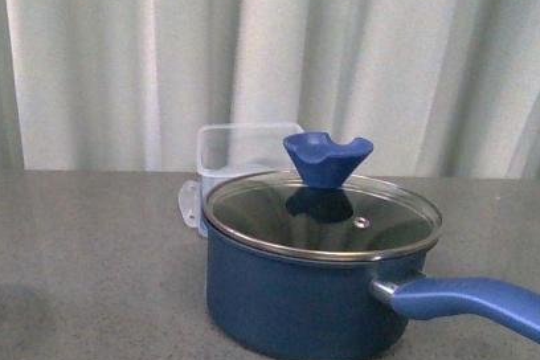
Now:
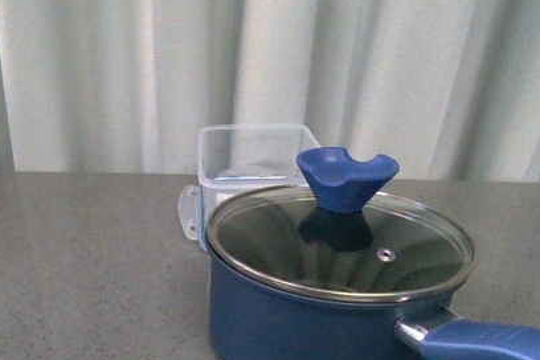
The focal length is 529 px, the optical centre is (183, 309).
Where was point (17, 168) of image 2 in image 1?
[27, 167]
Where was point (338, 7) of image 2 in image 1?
[327, 15]
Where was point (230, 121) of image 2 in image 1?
[228, 120]
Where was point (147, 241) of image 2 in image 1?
[150, 229]
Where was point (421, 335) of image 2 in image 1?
[392, 290]
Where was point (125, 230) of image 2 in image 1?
[129, 220]
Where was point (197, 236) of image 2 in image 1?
[196, 223]
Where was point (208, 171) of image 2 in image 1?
[206, 166]
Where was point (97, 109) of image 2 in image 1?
[103, 111]
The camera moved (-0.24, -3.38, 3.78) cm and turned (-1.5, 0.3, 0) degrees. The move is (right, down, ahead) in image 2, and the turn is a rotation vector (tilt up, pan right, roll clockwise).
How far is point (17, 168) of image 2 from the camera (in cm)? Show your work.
Same point in image 1: (27, 167)
Lens distortion: small
Corrected for the turn = (27, 167) rotated by (1.5, -0.3, 0) degrees = (23, 152)
Parallax in y = 152 − 168 = -16 px
Pixels from centre = 152 − 309 = -157 px
Depth = (focal length × move down − pixels from centre × move ahead) ÷ parallax = (529 × (-3.38) − (-157) × 3.78) ÷ (-16) = (-1788.02 − (-593.46)) ÷ (-16) = -1194.56 ÷ (-16) = 74.7 cm
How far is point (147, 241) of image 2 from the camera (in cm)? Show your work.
Same point in image 1: (150, 229)
Lens distortion: small
Corrected for the turn = (150, 229) rotated by (1.5, -0.3, 0) degrees = (147, 215)
Parallax in y = 215 − 241 = -26 px
Pixels from centre = 215 − 309 = -94 px
Depth = (focal length × move down − pixels from centre × move ahead) ÷ parallax = (529 × (-3.38) − (-94) × 3.78) ÷ (-26) = (-1788.02 − (-355.32)) ÷ (-26) = -1432.7 ÷ (-26) = 55.1 cm
